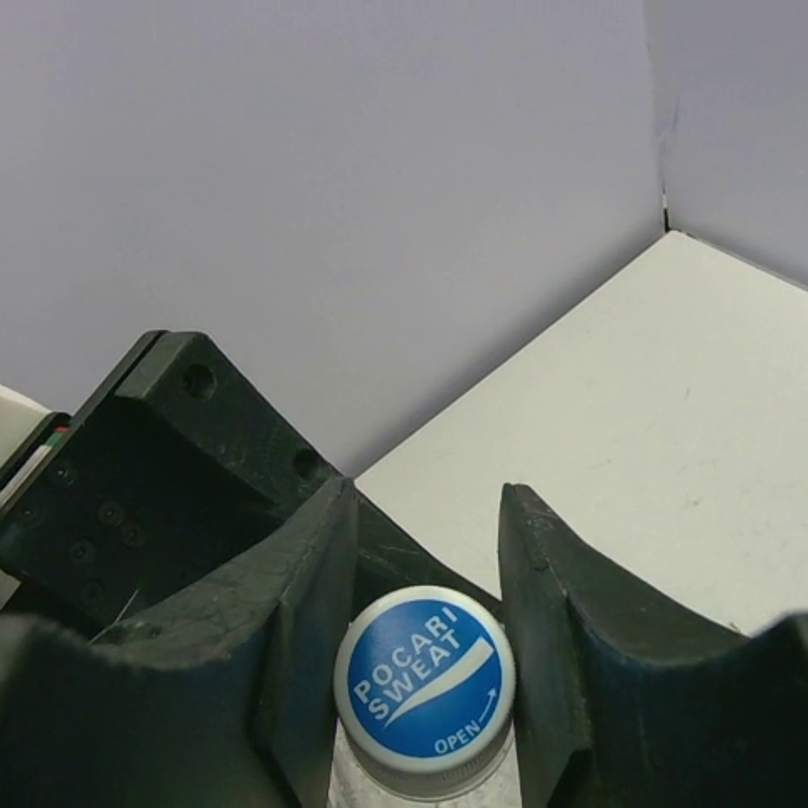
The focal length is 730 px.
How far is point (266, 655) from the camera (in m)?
0.063
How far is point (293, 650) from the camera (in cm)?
7.4
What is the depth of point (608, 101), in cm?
77.3
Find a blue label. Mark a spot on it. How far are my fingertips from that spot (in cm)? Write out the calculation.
Where the fingertips would meet: pixel (425, 492), depth ≈ 14.9 cm
Blue label: pixel (423, 669), depth ≈ 11.4 cm
Ahead = object depth - fingertip depth = 11.4 - 14.9 = -3.5 cm
Right of the fingertips ≈ 0.0 cm
Down from the fingertips ≈ 2.3 cm
Distance = √(ahead² + right² + down²) = √((-3.5)² + 0.0² + 2.3²) = 4.2 cm
